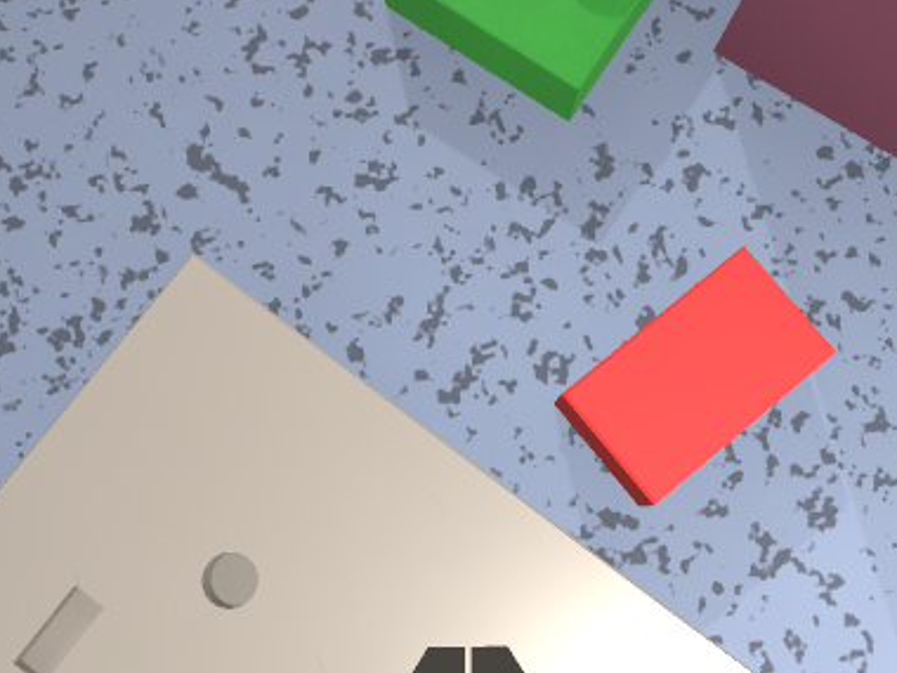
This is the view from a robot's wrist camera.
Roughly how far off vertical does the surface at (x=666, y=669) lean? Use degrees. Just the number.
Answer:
90
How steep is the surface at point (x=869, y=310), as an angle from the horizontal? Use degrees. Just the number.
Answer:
0
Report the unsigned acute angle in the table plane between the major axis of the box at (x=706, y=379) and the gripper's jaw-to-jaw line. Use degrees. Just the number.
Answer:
39
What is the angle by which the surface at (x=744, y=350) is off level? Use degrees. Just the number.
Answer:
0
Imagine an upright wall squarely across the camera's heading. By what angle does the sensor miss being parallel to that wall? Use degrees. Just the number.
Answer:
78
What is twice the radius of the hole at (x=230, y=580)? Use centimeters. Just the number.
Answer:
1.1
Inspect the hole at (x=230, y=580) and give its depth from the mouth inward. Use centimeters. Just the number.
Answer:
0.6
